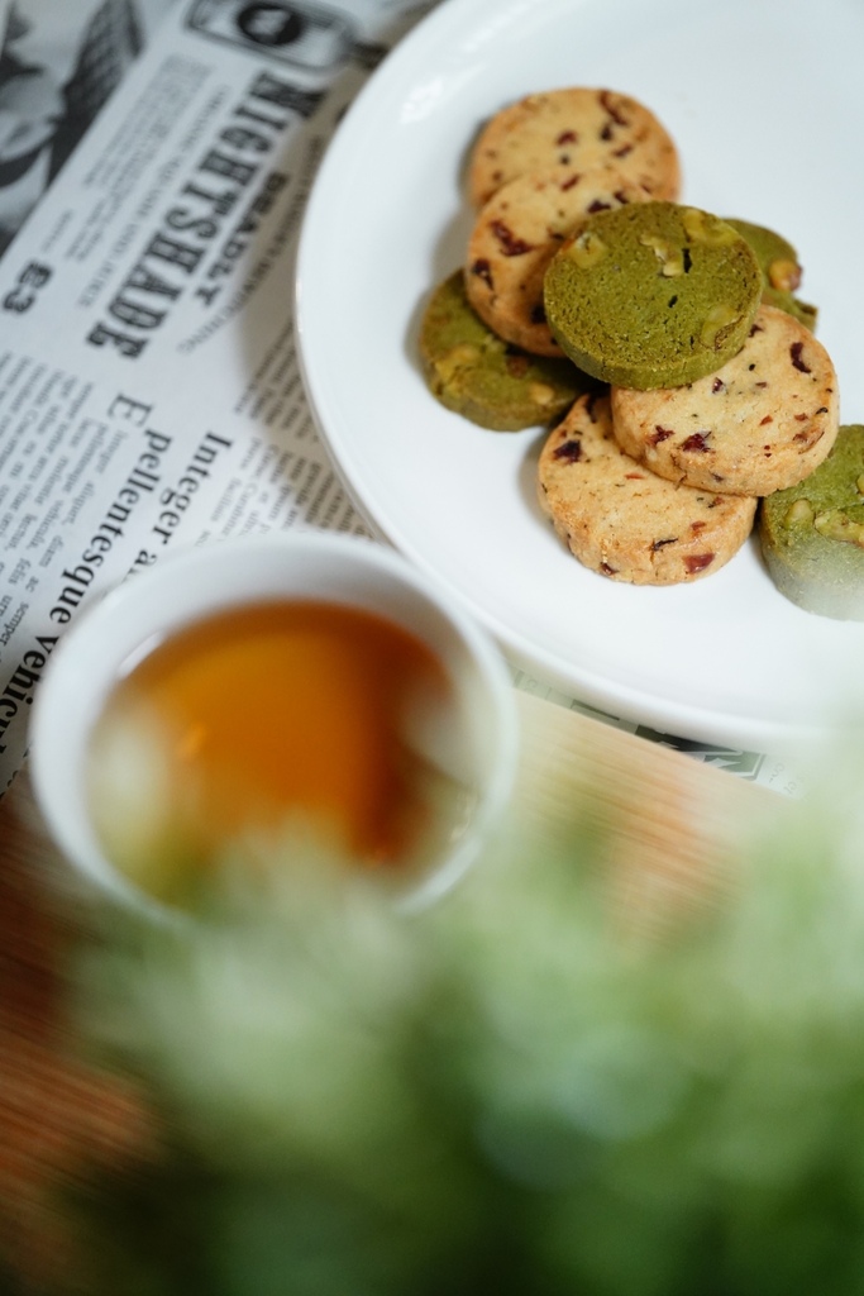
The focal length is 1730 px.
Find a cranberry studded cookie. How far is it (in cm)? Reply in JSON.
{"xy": [741, 415], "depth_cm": 35.3}
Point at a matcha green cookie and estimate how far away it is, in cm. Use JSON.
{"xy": [652, 292], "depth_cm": 35.7}
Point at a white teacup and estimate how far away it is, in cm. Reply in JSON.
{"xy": [248, 586], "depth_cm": 30.4}
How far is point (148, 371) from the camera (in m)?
0.41
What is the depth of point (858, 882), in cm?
21.2
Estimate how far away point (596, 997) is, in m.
0.21
